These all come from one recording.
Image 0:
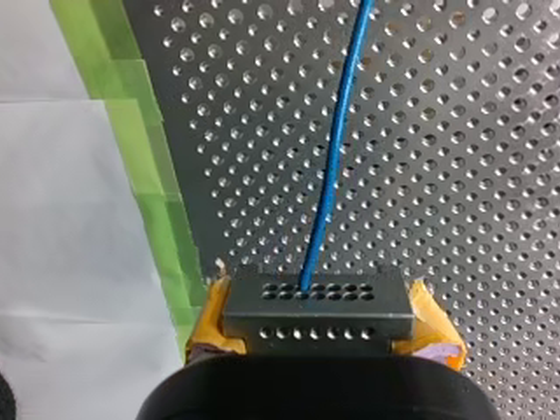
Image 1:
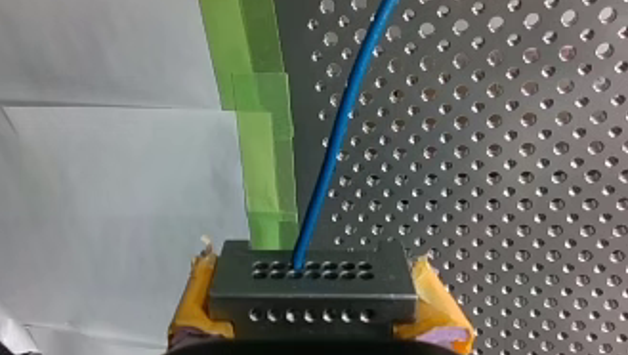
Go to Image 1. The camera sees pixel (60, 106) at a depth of 44.4 centimeters.
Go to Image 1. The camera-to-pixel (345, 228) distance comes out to 42.9 centimeters.
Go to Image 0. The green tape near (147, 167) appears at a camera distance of 42.8 centimeters.
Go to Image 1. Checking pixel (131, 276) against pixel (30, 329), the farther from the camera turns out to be pixel (30, 329).
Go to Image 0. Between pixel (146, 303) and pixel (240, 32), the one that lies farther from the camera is pixel (146, 303).
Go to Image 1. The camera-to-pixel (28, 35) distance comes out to 42.4 centimeters.
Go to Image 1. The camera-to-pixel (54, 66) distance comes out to 43.0 centimeters.
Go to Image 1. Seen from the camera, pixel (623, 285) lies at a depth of 40.1 centimeters.
